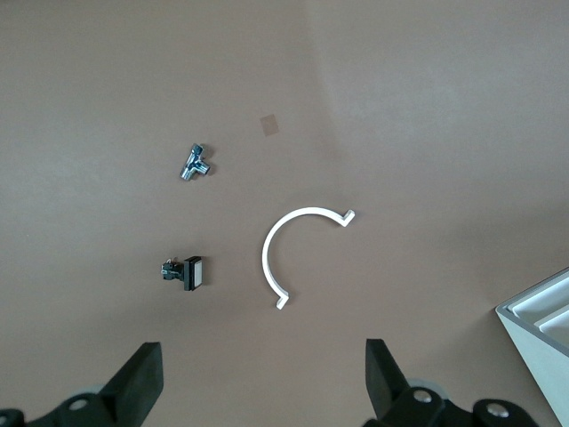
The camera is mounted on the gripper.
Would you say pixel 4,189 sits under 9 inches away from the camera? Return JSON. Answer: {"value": false}
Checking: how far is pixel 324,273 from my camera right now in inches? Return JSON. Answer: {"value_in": 22.7}
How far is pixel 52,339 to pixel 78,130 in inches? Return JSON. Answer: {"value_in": 14.3}
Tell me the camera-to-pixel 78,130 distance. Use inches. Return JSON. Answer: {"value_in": 21.6}
